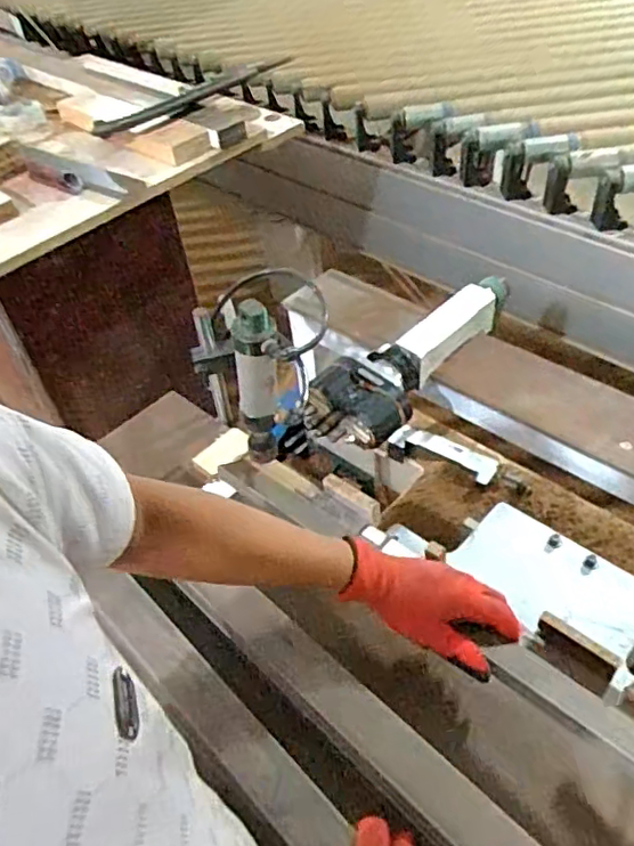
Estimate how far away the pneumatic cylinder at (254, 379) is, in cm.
78.0
